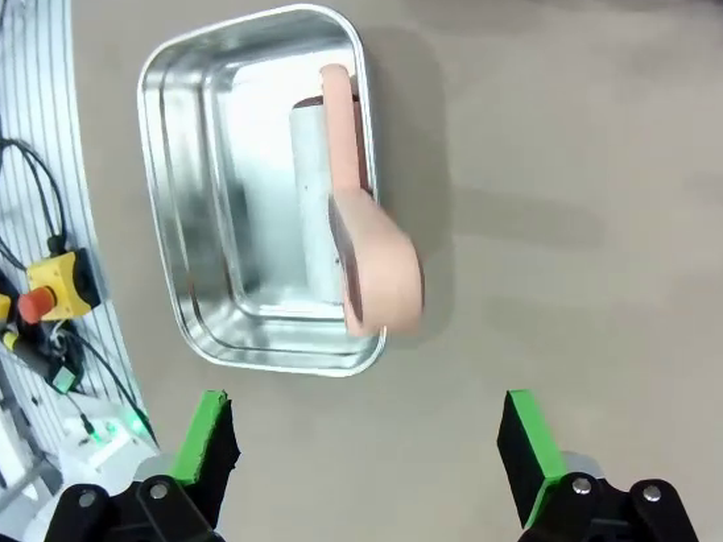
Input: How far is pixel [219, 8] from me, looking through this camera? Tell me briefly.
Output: The range from the camera to pixel [219, 8] is 261 mm.
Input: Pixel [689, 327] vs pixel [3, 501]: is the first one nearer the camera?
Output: yes
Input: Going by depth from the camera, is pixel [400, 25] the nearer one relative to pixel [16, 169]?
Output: yes
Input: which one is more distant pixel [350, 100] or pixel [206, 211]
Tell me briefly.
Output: When pixel [350, 100] and pixel [206, 211] are compared by camera distance, the farther is pixel [206, 211].
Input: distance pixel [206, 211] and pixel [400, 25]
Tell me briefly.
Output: The estimated distance from pixel [400, 25] to pixel [206, 211] is 161 mm.
